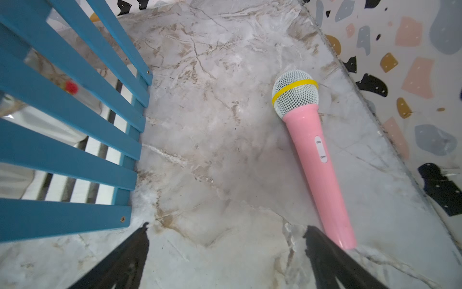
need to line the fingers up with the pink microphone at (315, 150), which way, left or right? Right, no doubt.
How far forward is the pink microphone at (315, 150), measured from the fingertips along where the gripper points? 82mm or so.
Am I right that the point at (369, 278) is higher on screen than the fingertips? No.
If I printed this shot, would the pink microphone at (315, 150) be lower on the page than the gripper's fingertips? No.
